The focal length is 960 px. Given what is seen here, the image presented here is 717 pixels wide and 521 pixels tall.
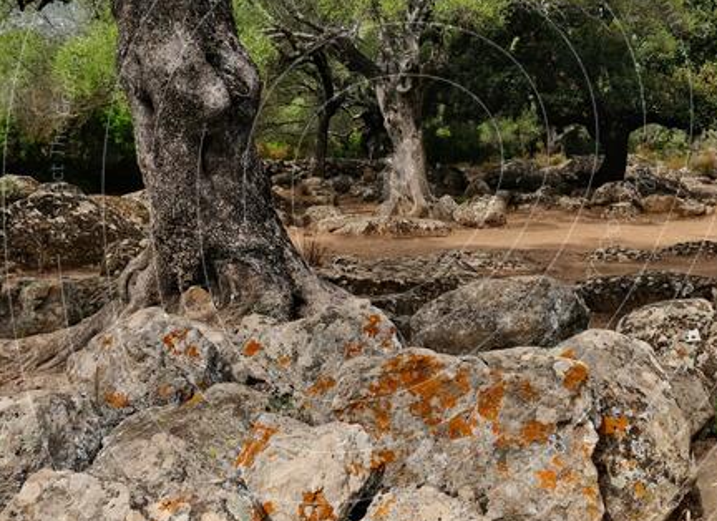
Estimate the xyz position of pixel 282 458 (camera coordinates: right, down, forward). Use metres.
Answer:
(-0.33, 0.86, 4.25)

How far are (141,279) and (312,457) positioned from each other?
6.24 m

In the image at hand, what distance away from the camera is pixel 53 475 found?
4025 mm

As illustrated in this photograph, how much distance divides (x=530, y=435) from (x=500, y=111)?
30.5 metres

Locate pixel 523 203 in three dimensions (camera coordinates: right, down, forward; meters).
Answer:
(5.26, -1.82, 30.44)

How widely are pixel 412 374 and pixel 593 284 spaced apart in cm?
851

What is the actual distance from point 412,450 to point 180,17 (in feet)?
18.5

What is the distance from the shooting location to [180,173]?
30.8 feet

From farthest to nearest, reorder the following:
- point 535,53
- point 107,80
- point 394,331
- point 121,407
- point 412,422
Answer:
point 535,53
point 107,80
point 394,331
point 121,407
point 412,422

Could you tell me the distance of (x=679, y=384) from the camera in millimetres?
6409

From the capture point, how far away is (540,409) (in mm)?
4668

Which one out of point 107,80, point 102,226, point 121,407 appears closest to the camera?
point 121,407

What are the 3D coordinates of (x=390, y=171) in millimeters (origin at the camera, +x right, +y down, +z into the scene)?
(965, -2629, 28426)

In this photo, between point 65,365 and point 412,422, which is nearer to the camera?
point 412,422

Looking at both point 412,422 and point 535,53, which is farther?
point 535,53

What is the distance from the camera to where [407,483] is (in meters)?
4.60

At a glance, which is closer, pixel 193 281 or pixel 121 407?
pixel 121 407

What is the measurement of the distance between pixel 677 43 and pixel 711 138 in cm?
1432

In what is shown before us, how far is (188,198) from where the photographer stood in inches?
373

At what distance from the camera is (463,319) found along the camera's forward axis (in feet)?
27.9

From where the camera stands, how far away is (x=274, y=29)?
87.1 feet

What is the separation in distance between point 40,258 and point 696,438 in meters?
12.4

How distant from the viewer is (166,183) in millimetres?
9468
